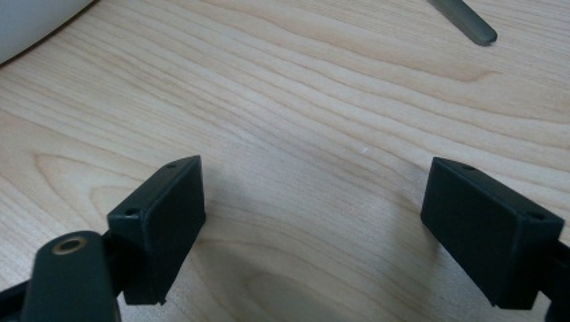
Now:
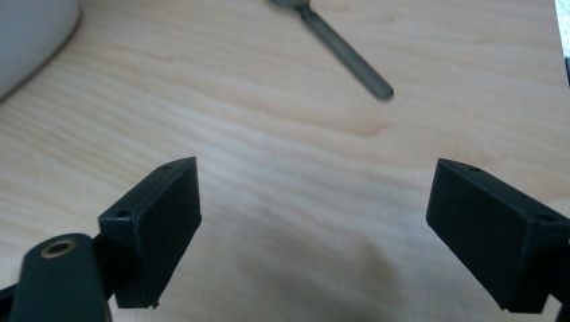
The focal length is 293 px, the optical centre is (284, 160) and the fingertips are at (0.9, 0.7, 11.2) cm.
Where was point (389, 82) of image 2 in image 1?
[492, 27]
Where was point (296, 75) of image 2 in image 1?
[382, 15]
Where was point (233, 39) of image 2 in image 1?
out of view
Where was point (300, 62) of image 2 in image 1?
[386, 2]
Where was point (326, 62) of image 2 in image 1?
[416, 3]
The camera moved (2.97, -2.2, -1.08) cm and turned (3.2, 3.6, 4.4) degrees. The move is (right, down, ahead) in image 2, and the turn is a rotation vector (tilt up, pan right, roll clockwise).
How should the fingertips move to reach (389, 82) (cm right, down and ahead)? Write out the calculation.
Match in image 1: (492, 27)
Lens distortion: small
Corrected for the turn = (492, 27) rotated by (-3.2, -3.6, -4.4) degrees = (452, 37)
Disparity in x = 452 − 389 = 63 px
Pixels from centre = 452 − 284 = 168 px
Depth = (focal length × move right − pixels from centre × move ahead) ÷ disparity = (293 × 2.97 − 168 × (-1.08)) ÷ 63 = (870.21 − (-181.44)) ÷ 63 = 1051.65 ÷ 63 = 16.7 cm
Right of the camera = (x − centre x) × depth ÷ focal length = (389 − 284) × 16.7 ÷ 293 = 6.0 cm
Down from the camera = (y − centre y) × depth ÷ focal length = (82 − 160) × 16.7 ÷ 293 = -4.4 cm
From the fingertips = (right, down, depth) − fingertips = (6.0, -4.4, 16.7) − (0.9, 0.7, 11.2) = (5.1, -5.1, 5.5) cm
Would the fingertips close on that exact spot? no
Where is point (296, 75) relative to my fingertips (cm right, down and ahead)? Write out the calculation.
Match in image 1: (382, 15)
Lens distortion: small
Corrected for the turn = (382, 15) rotated by (-3.2, -3.6, -4.4) degrees = (349, 31)
Disparity in x = 349 − 296 = 53 px
Pixels from centre = 349 − 284 = 65 px
Depth = (focal length × move right − pixels from centre × move ahead) ÷ disparity = (293 × 2.97 − 65 × (-1.08)) ÷ 53 = (870.21 − (-70.2)) ÷ 53 = 940.41 ÷ 53 = 17.7 cm
Right of the camera = (x − centre x) × depth ÷ focal length = (296 − 284) × 17.7 ÷ 293 = 0.7 cm
Down from the camera = (y − centre y) × depth ÷ focal length = (75 − 160) × 17.7 ÷ 293 = -5.1 cm
From the fingertips = (right, down, depth) − fingertips = (0.7, -5.1, 17.7) − (0.9, 0.7, 11.2) = (-0.2, -5.8, 6.5) cm
Would the fingertips close on that exact spot? no
